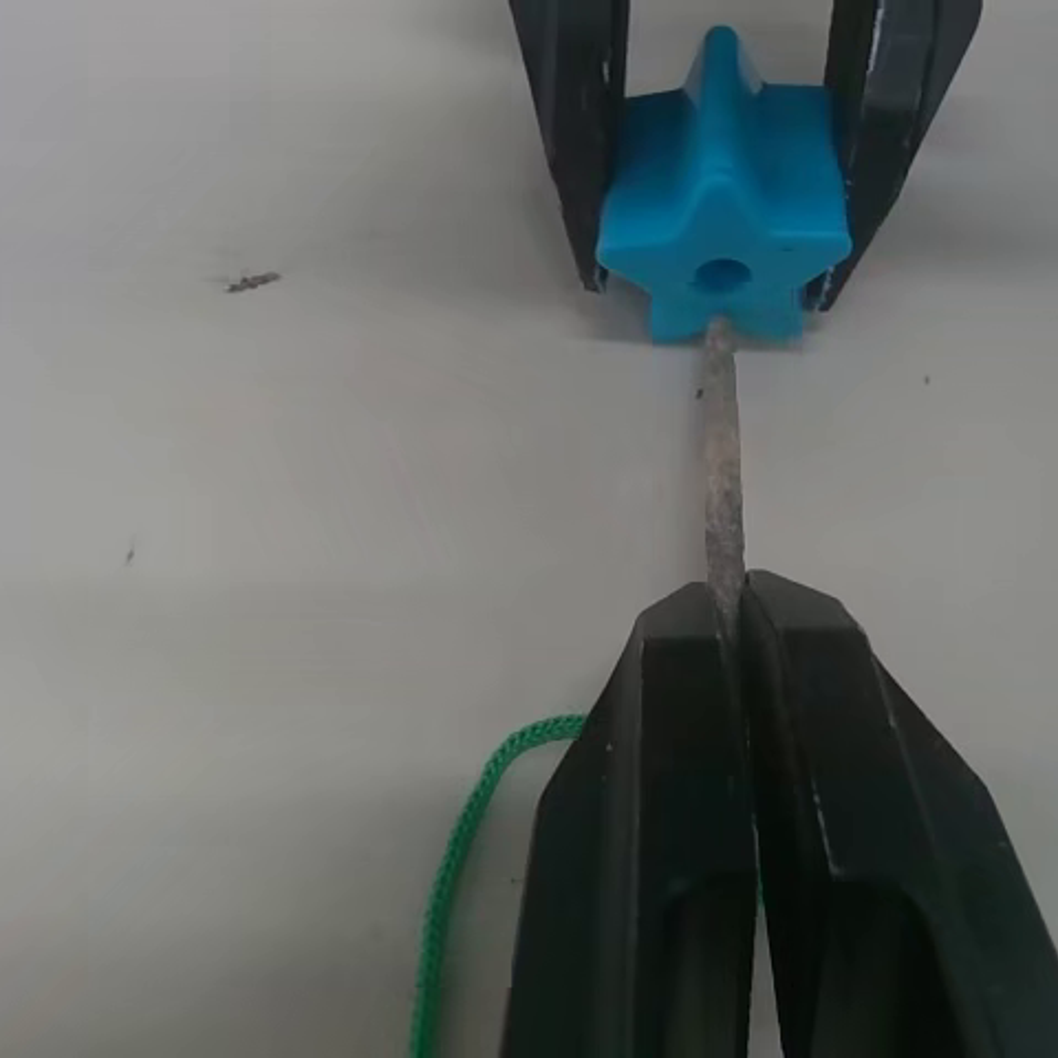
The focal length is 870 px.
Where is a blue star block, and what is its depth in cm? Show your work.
Pixel: (724, 203)
Opposite edges: (613, 182), (843, 182)
Span in the image = 843 - 613 = 230 px
Real span ≈ 3.0 cm
Depth = focal length · real span / span in the image = 870 · 3.0 / 230 = 11.3 cm
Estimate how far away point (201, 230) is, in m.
0.138
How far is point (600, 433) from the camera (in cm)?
12.2
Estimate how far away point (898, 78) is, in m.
0.107
